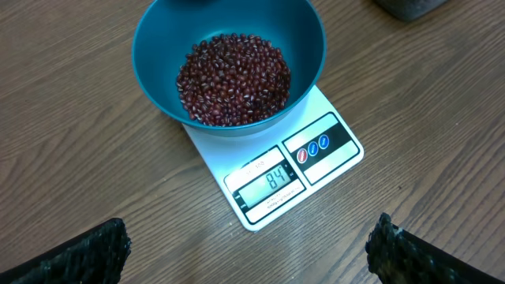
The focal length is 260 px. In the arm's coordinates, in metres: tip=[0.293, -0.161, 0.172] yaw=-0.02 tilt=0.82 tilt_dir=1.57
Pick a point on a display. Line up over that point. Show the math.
Display: pixel (274, 178)
Where the gripper would land: (255, 237)
Error right in the image ≈ 0.019 m
Error up in the image ≈ 0.056 m
Image right, in the arm's axes = (cos(yaw), sin(yaw)) = (cos(-0.02), sin(-0.02)) = (1.000, -0.020)
Image up, in the arm's axes = (-sin(yaw), cos(yaw)) = (0.020, 1.000)
Move = error right · image right + error up · image up = 0.019 · (1.000, -0.020) + 0.056 · (0.020, 1.000) = (0.020, 0.056) m
Target = tip + move = (0.293, -0.161) + (0.020, 0.056) = (0.313, -0.105) m
Length of the move = √(0.020² + 0.056²) = 0.059 m
Lined up to begin with (within 0.02 m)? 0.059 ≥ 0.02, so no
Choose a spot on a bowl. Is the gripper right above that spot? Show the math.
Bowl: pixel (179, 23)
Where the gripper would land: (255, 237)
Error right in the image ≈ -0.079 m
Error up in the image ≈ 0.205 m
Image right, in the arm's axes = (cos(yaw), sin(yaw)) = (cos(-0.02), sin(-0.02)) = (1.000, -0.020)
Image up, in the arm's axes = (-sin(yaw), cos(yaw)) = (0.020, 1.000)
Move = error right · image right + error up · image up = -0.079 · (1.000, -0.020) + 0.205 · (0.020, 1.000) = (-0.075, 0.207) m
Target = tip + move = (0.293, -0.161) + (-0.075, 0.207) = (0.218, 0.046) m
Length of the move = √((-0.075)² + 0.207²) = 0.220 m
Lined up (within 0.02 m)? 0.220 ≥ 0.02, so no
